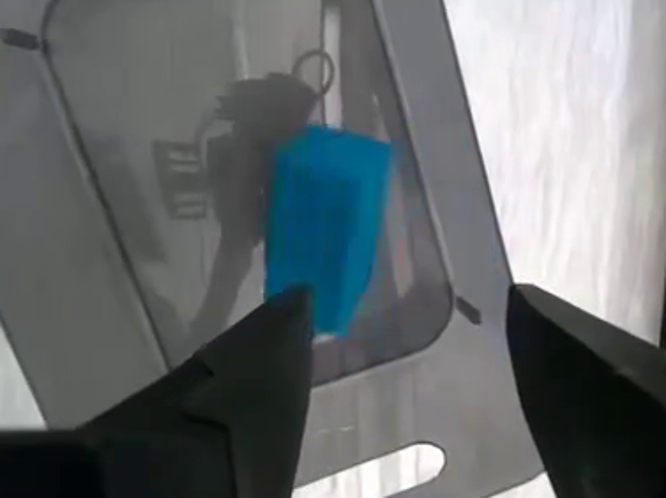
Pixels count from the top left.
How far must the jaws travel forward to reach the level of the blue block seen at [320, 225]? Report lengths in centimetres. Approx. 9.4 cm.
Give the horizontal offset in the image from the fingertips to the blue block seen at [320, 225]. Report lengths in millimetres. Roughly 20 mm left.
